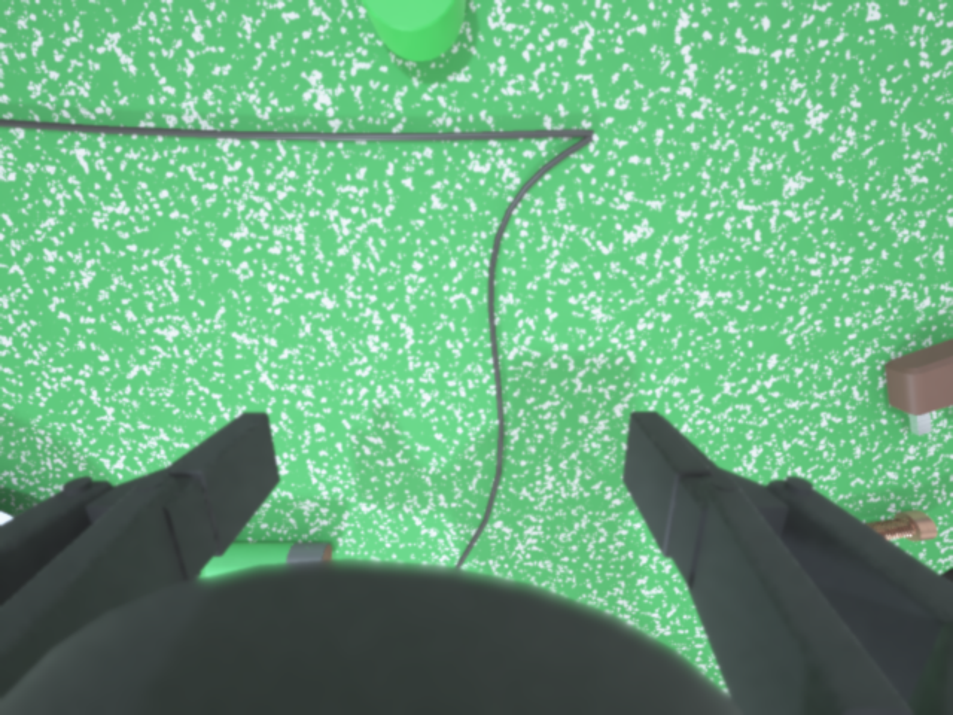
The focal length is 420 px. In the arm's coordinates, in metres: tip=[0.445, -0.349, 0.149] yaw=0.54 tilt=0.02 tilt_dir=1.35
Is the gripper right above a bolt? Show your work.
Bolt: pixel (907, 526)
Spot straight below the gripper: (460, 354)
Offset right in the picture ≈ 0.249 m
Offset up in the picture ≈ -0.098 m
Picture right, in the arm's axes = (cos(yaw), sin(yaw)) = (cos(0.54), sin(0.54)) = (0.858, 0.514)
Picture up, in the arm's axes = (-sin(yaw), cos(yaw)) = (-0.514, 0.858)
Move = offset right * picture right + offset up * picture up = 0.249 * (0.858, 0.514) + (-0.098) * (-0.514, 0.858) = (0.264, 0.044) m
Target = tip + move = (0.445, -0.349) + (0.264, 0.044) = (0.709, -0.305) m
Distance to move = sqrt(0.264^2 + 0.044^2) = 0.268 m
Lined up (within 0.02 m)? 0.268 >= 0.02, so no
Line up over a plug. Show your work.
Plug: pixel (922, 383)
Spot straight below the gripper: (460, 354)
Offset right in the picture ≈ 0.223 m
Offset up in the picture ≈ -0.010 m
Picture right, in the arm's axes = (cos(yaw), sin(yaw)) = (cos(0.54), sin(0.54)) = (0.858, 0.514)
Picture up, in the arm's axes = (-sin(yaw), cos(yaw)) = (-0.514, 0.858)
Move = offset right * picture right + offset up * picture up = 0.223 * (0.858, 0.514) + (-0.010) * (-0.514, 0.858) = (0.196, 0.106) m
Target = tip + move = (0.445, -0.349) + (0.196, 0.106) = (0.641, -0.243) m
Distance to move = sqrt(0.196^2 + 0.106^2) = 0.223 m
Lined up already (within 0.02 m)? 0.223 >= 0.02, so no
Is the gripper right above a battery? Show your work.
Battery: pixel (267, 556)
Spot straight below the gripper: (460, 354)
Offset right in the picture ≈ -0.110 m
Offset up in the picture ≈ -0.113 m
Picture right, in the arm's axes = (cos(yaw), sin(yaw)) = (cos(0.54), sin(0.54)) = (0.858, 0.514)
Picture up, in the arm's axes = (-sin(yaw), cos(yaw)) = (-0.514, 0.858)
Move = offset right * picture right + offset up * picture up = -0.110 * (0.858, 0.514) + (-0.113) * (-0.514, 0.858) = (-0.036, -0.153) m
Target = tip + move = (0.445, -0.349) + (-0.036, -0.153) = (0.409, -0.502) m
Distance to move = sqrt((-0.036)^2 + (-0.153)^2) = 0.157 m
Lined up (within 0.02 m)? 0.157 >= 0.02, so no
